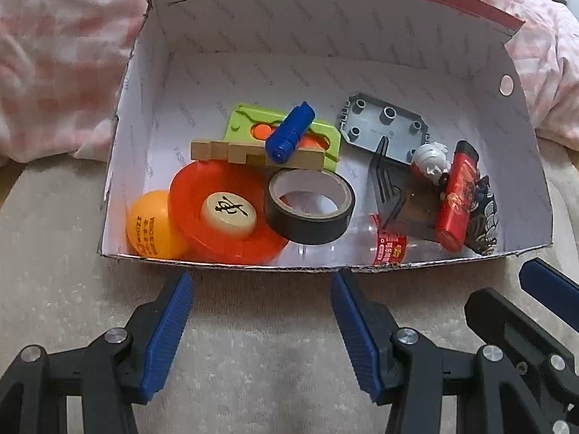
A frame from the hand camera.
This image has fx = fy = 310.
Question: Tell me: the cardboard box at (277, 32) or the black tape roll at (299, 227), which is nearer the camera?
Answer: The black tape roll.

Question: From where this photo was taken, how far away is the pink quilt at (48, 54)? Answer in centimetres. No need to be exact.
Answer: 17 centimetres.

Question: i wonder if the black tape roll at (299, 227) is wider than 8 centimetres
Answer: No.

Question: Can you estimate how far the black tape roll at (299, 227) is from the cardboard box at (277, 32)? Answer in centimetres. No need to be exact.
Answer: 15 centimetres.

